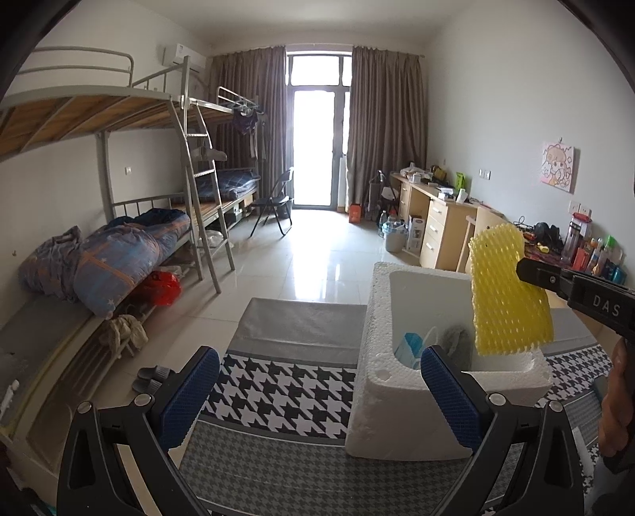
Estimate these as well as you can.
Prompt: What's the z-distance of the point at [300, 275] from the camera?
A. 17.7 feet
B. 11.0 feet
C. 6.8 feet
D. 4.2 feet
Response: C. 6.8 feet

Prompt: Please determine how far apart the point at [300, 275] and the point at [239, 252] are.
A. 2.6 feet
B. 1.8 feet
C. 3.7 feet
D. 1.2 feet
Response: A. 2.6 feet

Prompt: What distance separates the point at [365, 70] from the camera?
A. 4.1 feet
B. 8.4 feet
Response: B. 8.4 feet

Prompt: What's the camera's distance to the point at [358, 189]?
A. 7.3 feet
B. 11.2 feet
Response: B. 11.2 feet

